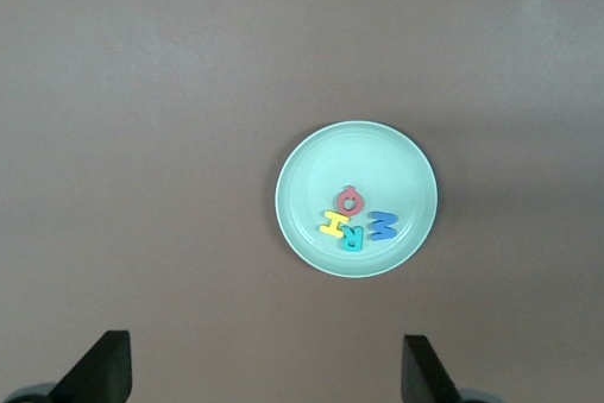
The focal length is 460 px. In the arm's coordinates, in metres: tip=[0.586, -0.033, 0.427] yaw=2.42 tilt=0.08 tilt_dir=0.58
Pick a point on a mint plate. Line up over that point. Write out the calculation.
Mint plate: pixel (306, 191)
Going straight down, the gripper lands at: (296, 177)
Error right in the picture: about 0.012 m
Error up in the picture: about -0.020 m
Picture right, in the arm's axes = (cos(yaw), sin(yaw)) = (cos(2.42), sin(2.42)) = (-0.751, 0.661)
Picture up, in the arm's axes = (-sin(yaw), cos(yaw)) = (-0.661, -0.751)
Move = error right * picture right + error up * picture up = 0.012 * (-0.751, 0.661) + (-0.020) * (-0.661, -0.751) = (0.004, 0.023) m
Goal = tip + move = (0.586, -0.033) + (0.004, 0.023) = (0.590, -0.010) m
Distance to move = sqrt(0.004^2 + 0.023^2) = 0.023 m
Already lined up (within 0.02 m)? 0.023 >= 0.02, so no
